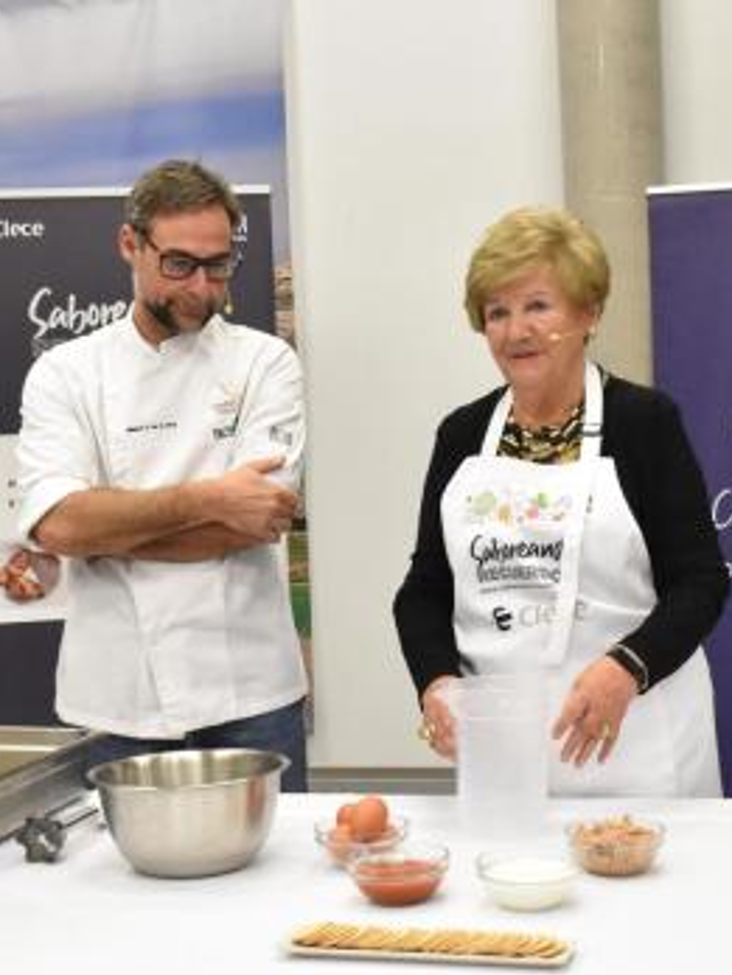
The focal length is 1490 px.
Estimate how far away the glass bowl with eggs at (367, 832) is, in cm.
185.2
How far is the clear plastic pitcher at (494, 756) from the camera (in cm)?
192.8
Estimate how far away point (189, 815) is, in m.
1.79
